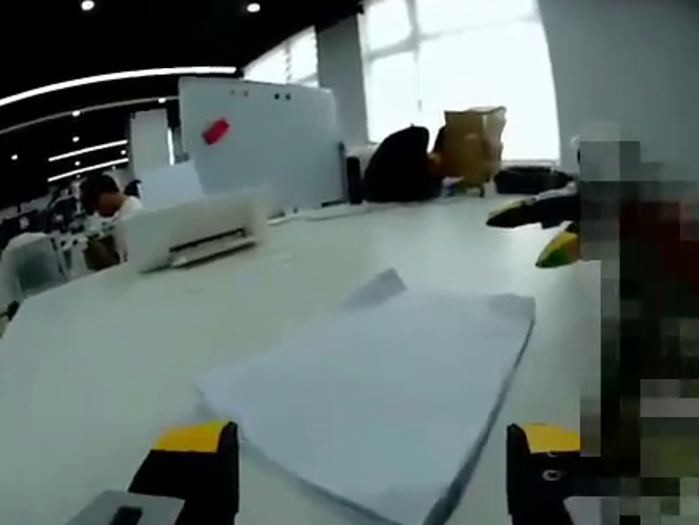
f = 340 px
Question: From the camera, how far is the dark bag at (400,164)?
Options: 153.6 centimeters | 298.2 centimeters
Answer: 153.6 centimeters

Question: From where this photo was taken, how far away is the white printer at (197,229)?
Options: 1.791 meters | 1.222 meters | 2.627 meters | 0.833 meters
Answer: 0.833 meters

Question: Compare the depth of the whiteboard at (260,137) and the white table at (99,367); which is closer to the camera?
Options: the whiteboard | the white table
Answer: the white table

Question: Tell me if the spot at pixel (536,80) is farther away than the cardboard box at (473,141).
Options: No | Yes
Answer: Yes

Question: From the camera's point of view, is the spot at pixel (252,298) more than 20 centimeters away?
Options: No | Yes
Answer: Yes

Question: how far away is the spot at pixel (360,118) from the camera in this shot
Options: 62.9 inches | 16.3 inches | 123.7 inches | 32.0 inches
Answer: 123.7 inches

